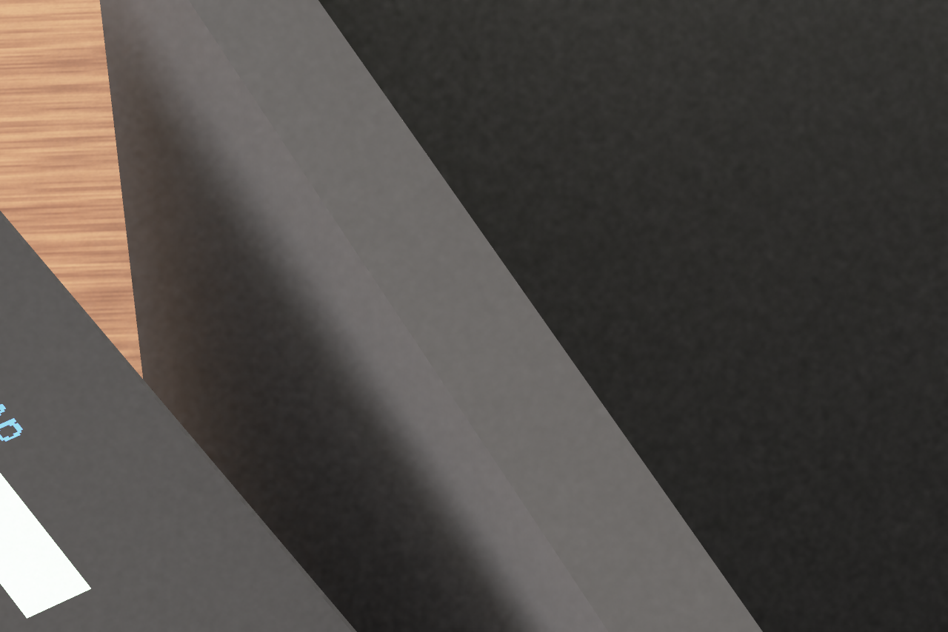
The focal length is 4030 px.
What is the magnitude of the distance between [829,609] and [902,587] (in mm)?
14

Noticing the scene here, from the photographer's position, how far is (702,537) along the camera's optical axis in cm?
62.2

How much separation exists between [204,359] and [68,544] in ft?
0.332

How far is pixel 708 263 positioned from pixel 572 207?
29mm

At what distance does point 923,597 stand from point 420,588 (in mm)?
207

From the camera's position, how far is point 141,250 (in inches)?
21.47

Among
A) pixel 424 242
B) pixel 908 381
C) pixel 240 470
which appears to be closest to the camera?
pixel 424 242

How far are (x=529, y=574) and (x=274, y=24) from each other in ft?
0.285

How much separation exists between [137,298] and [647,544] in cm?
16.0

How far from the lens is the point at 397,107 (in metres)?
0.538

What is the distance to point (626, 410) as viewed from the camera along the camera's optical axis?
1.954 ft

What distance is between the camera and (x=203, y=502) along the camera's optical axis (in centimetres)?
43.5

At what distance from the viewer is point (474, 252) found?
44.6cm

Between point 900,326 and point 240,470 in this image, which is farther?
point 900,326

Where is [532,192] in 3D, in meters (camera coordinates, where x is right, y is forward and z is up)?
(0.008, 0.559, 0.017)

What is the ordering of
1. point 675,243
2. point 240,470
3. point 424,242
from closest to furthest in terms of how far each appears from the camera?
point 424,242 < point 240,470 < point 675,243

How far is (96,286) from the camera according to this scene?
2.533ft

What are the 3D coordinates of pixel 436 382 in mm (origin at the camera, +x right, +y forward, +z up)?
(-4, 433, -7)

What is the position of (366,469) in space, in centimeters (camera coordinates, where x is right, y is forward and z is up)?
(-1.3, 47.1, -1.8)

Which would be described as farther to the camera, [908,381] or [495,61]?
[908,381]

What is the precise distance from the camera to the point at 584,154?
55.8cm

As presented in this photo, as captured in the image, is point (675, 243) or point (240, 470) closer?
point (240, 470)

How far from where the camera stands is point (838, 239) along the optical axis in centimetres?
59.2
